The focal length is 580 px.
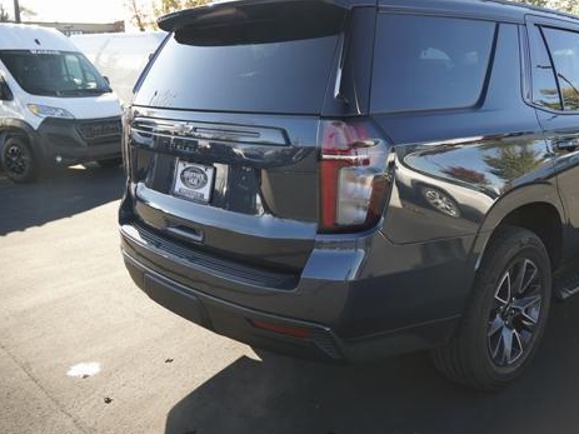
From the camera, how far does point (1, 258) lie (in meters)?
5.35

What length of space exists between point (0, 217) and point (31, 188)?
6.07 ft

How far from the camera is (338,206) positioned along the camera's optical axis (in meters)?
2.20

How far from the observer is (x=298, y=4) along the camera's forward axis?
2.41 metres

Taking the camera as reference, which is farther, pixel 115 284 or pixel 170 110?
pixel 115 284

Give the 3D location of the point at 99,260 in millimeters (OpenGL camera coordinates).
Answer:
(-1648, -379, -5234)

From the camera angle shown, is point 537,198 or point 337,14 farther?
point 537,198

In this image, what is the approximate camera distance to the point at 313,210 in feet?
7.40

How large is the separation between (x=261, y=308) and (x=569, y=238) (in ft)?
6.35

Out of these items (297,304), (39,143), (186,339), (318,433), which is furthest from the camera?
(39,143)

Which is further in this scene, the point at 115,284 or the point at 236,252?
the point at 115,284

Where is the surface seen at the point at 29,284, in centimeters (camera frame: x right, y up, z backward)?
(-200, -52, -468)

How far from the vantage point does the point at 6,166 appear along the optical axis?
906 centimetres

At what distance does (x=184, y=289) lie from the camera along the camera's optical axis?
2.67 meters

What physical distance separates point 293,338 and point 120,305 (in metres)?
2.23

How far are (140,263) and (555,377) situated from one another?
226cm

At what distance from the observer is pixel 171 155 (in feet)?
9.28

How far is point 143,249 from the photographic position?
9.62ft

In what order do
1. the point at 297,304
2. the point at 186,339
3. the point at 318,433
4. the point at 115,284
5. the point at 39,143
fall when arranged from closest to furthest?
the point at 297,304, the point at 318,433, the point at 186,339, the point at 115,284, the point at 39,143

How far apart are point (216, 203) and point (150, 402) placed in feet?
3.70

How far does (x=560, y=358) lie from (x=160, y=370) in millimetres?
2260

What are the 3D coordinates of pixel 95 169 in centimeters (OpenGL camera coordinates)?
(-333, 83, -1035)

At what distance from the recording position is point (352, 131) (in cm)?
218
